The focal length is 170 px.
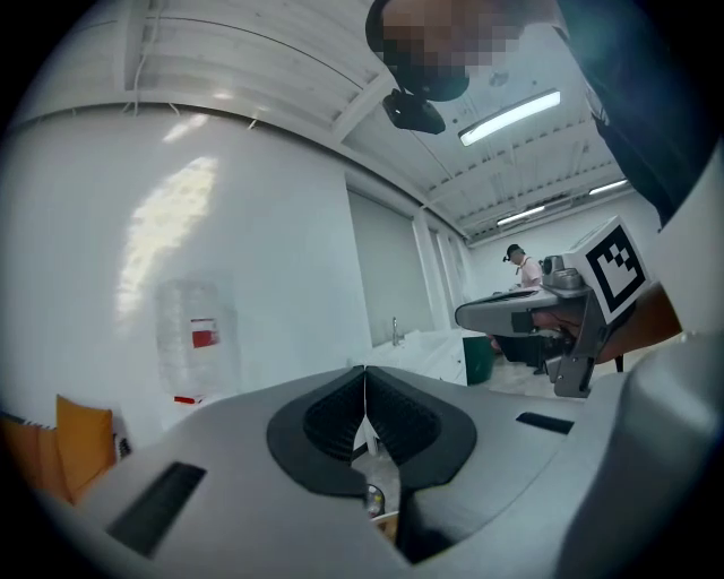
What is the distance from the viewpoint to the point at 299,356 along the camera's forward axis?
0.960 metres

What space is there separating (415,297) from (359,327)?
52.54 inches

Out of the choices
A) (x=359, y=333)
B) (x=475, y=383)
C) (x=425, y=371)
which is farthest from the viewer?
(x=475, y=383)

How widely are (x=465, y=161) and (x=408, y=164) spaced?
0.918m

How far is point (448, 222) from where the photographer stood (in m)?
3.613

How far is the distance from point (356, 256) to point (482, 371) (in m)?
2.059

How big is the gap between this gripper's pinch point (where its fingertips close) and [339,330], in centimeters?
115.7

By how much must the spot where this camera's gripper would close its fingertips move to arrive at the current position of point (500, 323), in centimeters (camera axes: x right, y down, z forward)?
(11.3, -1.8, 1.5)

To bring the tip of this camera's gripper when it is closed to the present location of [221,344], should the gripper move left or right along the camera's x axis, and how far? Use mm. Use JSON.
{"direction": "left", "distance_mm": 627}

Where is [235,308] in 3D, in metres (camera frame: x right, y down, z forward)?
(-0.698, 0.132, 0.784)

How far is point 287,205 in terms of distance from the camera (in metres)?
1.148

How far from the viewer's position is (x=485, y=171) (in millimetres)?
2039

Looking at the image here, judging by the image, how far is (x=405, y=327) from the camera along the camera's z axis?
2057mm

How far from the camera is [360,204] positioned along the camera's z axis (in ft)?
6.667

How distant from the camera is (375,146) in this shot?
1.729 m

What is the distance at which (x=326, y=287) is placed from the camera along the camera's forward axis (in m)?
1.224

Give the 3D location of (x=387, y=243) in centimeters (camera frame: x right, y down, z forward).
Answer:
(30.1, -53.8, 221.7)

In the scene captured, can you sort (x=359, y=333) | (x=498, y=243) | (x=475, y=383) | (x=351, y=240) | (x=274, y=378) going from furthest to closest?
(x=498, y=243), (x=475, y=383), (x=351, y=240), (x=359, y=333), (x=274, y=378)

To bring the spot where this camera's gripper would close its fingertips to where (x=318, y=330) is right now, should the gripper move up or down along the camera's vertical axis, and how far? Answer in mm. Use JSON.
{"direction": "down", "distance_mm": 264}

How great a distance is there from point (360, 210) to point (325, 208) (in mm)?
704

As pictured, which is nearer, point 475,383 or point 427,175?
point 475,383

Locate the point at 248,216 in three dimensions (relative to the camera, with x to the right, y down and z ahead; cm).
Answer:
(-75.4, -43.7, 92.9)

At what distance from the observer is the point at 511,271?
3715 mm

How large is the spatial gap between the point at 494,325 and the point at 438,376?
1.173 m

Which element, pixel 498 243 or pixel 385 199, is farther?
pixel 498 243

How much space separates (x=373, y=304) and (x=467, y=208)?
3479mm

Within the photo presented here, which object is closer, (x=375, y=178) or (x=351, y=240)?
(x=351, y=240)
